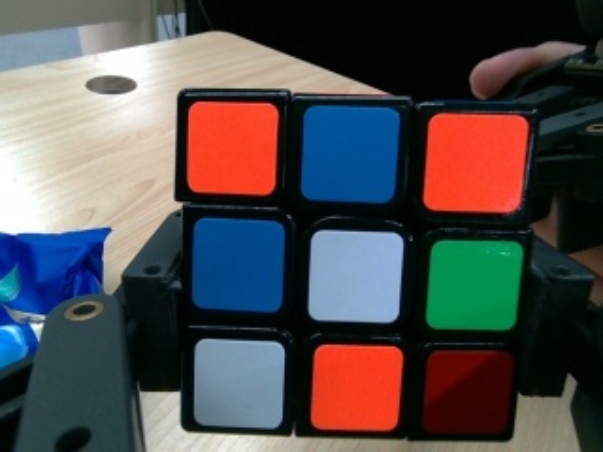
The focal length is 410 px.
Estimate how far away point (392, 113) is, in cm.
6.8
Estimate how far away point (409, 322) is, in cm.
7.2
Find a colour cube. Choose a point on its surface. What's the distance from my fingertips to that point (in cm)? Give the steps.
Where the fingertips would meet: pixel (328, 249), depth ≈ 11.2 cm
Colour cube: pixel (351, 193), depth ≈ 7.0 cm
Forward = object depth - fingertip depth = 7.0 - 11.2 = -4.2 cm
Right of the fingertips ≈ 0.0 cm
Down from the fingertips ≈ -1.2 cm
Total distance = sqrt(forward^2 + right^2 + down^2) = sqrt((-4.2)^2 + 0.0^2 + (-1.2)^2) = 4.4 cm
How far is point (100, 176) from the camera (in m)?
0.30
